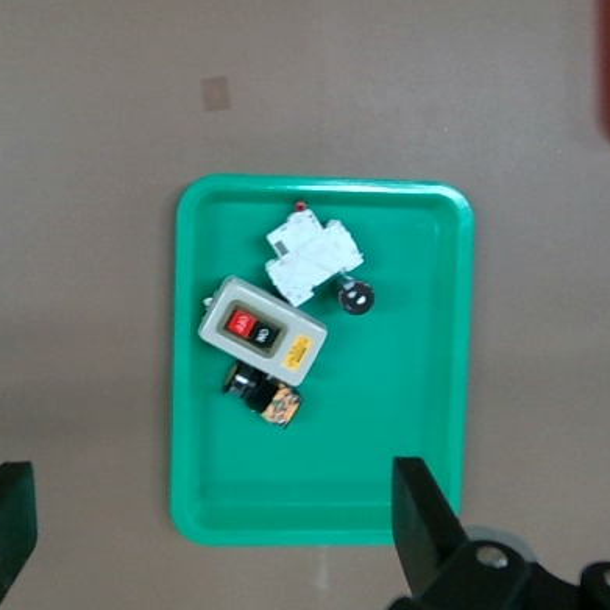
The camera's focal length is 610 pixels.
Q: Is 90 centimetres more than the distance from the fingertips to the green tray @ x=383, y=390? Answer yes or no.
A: Yes.
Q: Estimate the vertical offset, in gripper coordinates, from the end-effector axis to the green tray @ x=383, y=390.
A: 11.1 centimetres down.
